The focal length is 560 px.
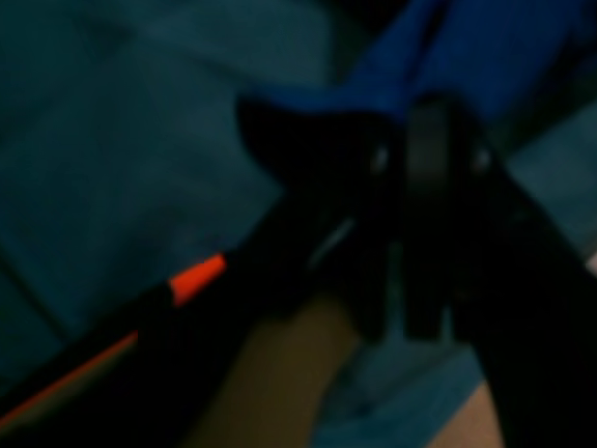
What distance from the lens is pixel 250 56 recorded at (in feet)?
0.771

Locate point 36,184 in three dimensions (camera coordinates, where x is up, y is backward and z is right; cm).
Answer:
(1.7, -25.5, -10.4)

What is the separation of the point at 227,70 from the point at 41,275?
11.6 centimetres

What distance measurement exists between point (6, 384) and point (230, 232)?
117 mm

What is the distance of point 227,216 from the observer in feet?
0.813

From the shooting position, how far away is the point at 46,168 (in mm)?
254

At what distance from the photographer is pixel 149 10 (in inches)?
9.35

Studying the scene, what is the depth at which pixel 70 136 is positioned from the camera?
25.0 cm

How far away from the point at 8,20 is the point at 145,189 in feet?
0.281

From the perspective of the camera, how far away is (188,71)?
0.239m

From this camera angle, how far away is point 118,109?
24.6 centimetres

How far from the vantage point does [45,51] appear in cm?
24.6

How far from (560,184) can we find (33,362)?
0.234 metres

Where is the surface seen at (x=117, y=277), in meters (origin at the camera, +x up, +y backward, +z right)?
(-0.021, -0.258, -0.073)

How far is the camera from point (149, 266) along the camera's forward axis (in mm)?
255

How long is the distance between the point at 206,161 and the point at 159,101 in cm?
3.1

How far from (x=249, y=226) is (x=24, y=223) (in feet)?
0.300

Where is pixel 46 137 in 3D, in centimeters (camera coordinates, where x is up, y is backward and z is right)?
(3.6, -25.2, -10.0)
